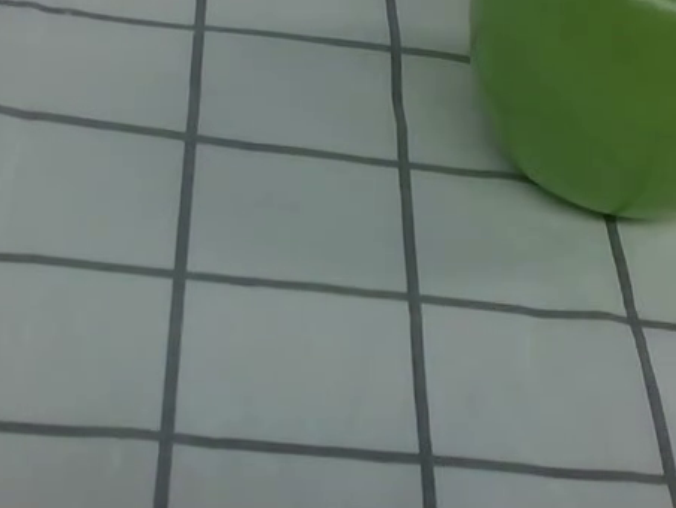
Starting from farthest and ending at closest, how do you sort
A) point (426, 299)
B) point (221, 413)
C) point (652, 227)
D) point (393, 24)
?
1. point (393, 24)
2. point (652, 227)
3. point (426, 299)
4. point (221, 413)

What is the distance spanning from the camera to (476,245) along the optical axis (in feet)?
0.96

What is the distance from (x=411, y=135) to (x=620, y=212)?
5.1cm

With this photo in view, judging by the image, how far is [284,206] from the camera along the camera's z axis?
289 millimetres

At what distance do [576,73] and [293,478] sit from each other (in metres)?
0.10

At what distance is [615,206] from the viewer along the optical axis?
0.30 m

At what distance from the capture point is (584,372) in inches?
10.77

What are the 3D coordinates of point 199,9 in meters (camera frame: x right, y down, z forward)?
(-0.034, -0.060, 0.330)

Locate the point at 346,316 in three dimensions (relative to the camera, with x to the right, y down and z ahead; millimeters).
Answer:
(2, 13, 272)

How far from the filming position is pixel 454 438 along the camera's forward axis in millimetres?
256

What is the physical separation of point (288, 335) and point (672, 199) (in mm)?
89

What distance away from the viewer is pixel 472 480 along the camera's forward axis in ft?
0.82

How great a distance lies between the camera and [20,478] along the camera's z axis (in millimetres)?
233

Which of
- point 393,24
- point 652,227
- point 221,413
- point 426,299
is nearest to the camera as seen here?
point 221,413

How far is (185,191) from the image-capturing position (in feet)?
0.94

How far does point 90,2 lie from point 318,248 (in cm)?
9.1

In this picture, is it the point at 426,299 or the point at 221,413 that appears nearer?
the point at 221,413

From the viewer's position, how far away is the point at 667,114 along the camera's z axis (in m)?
0.27

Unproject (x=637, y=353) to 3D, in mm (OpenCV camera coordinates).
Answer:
(62, 21, 280)

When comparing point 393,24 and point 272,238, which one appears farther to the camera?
point 393,24

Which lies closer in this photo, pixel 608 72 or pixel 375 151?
pixel 608 72

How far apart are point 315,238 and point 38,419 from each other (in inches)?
2.89

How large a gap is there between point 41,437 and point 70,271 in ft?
0.13
